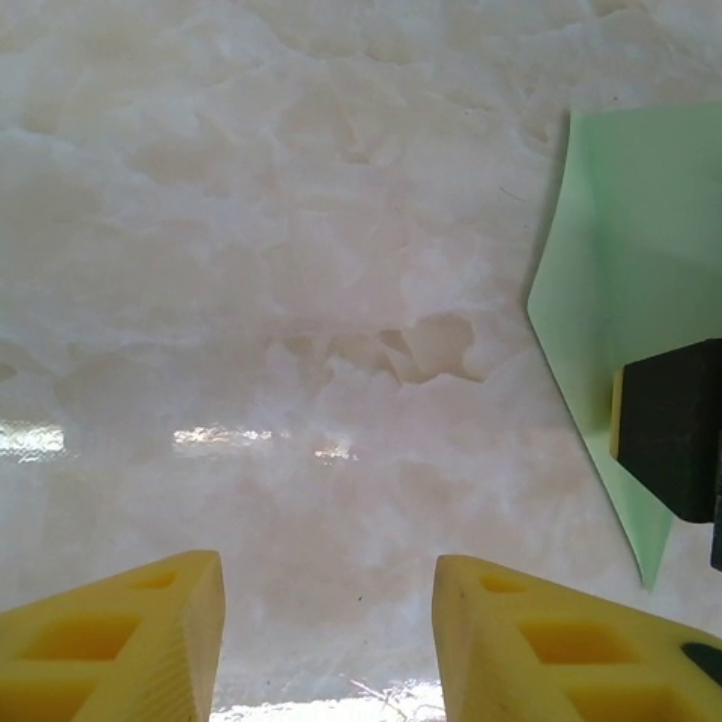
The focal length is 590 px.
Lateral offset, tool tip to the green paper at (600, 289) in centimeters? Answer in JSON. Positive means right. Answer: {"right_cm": 11.6}
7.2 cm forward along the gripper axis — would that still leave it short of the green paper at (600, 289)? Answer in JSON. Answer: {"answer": true}
